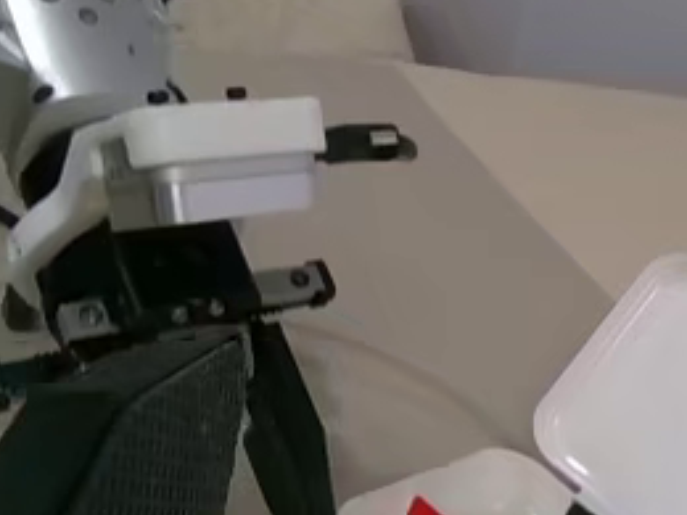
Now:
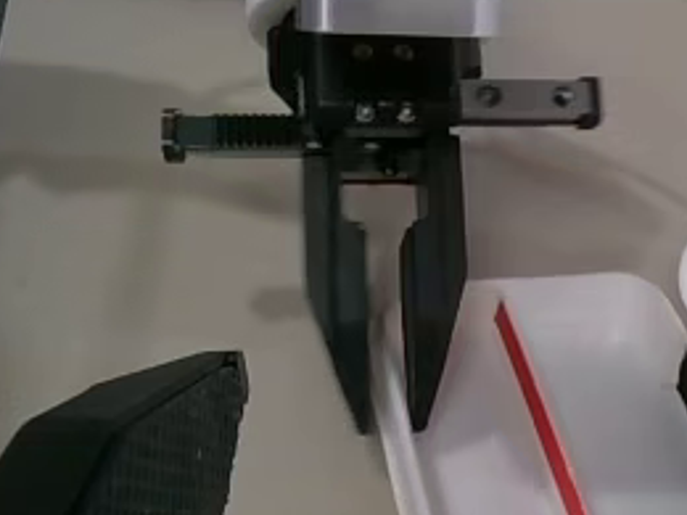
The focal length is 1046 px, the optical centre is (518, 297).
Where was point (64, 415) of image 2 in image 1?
on the gripper
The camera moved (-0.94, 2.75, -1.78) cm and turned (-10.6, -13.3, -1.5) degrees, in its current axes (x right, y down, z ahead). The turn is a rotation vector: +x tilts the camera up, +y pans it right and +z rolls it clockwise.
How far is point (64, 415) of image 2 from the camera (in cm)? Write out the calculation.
Same point in image 1: it moves with the camera, so can't triangulate
Depth by eye ≈ 7.5 cm
